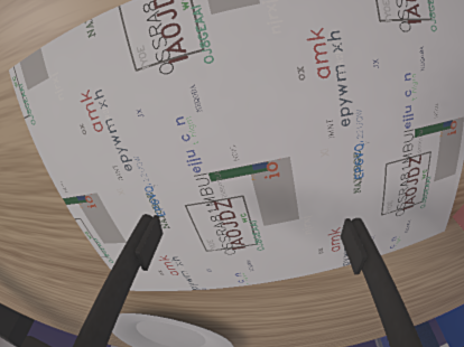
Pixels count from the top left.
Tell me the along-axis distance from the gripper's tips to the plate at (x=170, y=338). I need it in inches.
I'd say 1.7 inches.
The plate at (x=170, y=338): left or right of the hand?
Left for the plate at (x=170, y=338).
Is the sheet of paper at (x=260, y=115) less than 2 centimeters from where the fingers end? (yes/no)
no
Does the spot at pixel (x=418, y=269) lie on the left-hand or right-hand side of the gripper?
Hmm, right.
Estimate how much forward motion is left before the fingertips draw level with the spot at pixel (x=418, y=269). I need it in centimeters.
It's 5.4 centimeters.
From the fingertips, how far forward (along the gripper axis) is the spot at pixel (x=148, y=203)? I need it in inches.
Approximately 1.6 inches.
